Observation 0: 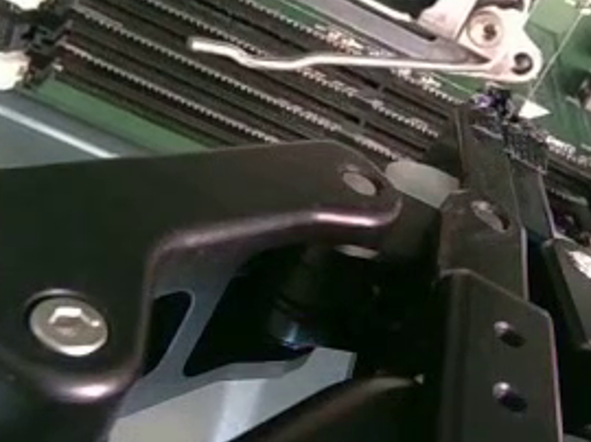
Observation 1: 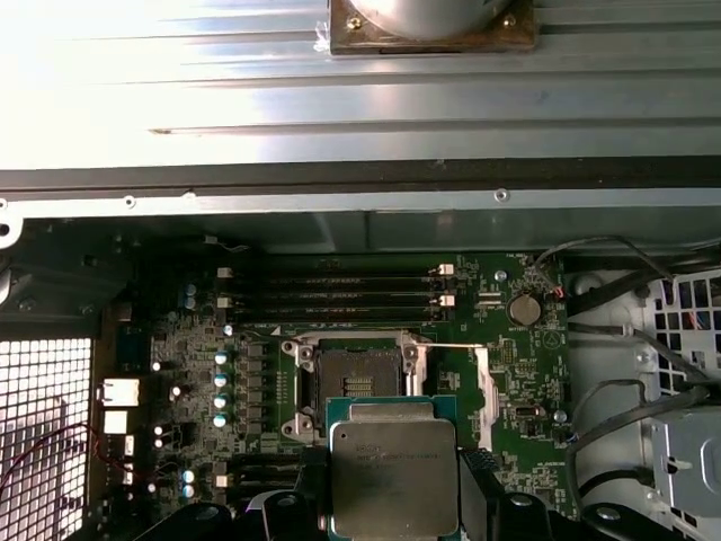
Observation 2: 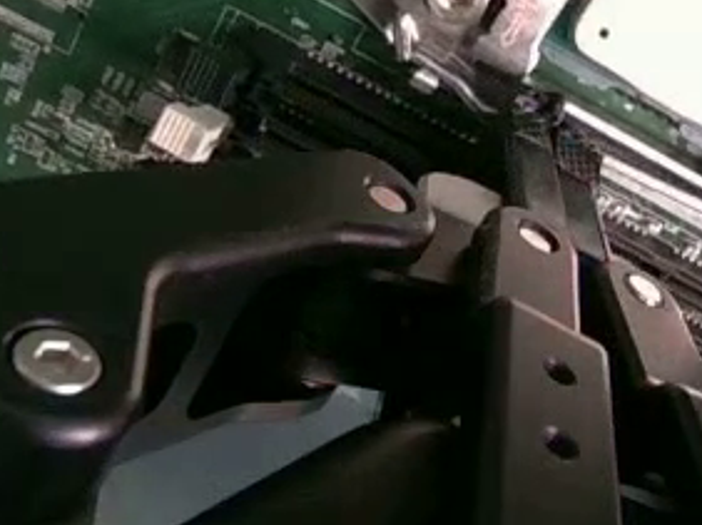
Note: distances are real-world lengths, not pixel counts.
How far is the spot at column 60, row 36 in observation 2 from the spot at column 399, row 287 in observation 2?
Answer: About 0.077 m, straight-line.
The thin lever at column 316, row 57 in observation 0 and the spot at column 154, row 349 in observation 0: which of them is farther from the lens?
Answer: The thin lever at column 316, row 57 in observation 0 is deeper.
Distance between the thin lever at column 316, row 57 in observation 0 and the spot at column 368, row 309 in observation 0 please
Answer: Estimated: 0.104 m.
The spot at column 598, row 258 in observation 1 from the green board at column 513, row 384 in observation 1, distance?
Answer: 0.113 m or so.
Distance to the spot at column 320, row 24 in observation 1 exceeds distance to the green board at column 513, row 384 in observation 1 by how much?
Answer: It's 0.048 m farther away.
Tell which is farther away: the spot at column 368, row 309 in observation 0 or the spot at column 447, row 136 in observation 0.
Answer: the spot at column 447, row 136 in observation 0
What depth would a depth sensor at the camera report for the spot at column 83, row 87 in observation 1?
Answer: It's roughly 0.347 m from the lens.
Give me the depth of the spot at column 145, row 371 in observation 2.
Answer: About 0.078 m.
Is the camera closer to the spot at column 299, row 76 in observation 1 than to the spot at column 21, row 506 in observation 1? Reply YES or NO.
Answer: NO.
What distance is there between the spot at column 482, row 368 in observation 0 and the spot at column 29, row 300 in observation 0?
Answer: Around 0.042 m.
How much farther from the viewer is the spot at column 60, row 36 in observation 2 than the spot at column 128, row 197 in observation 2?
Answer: That's about 0.061 m.
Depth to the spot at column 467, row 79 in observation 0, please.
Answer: Maybe 0.204 m.
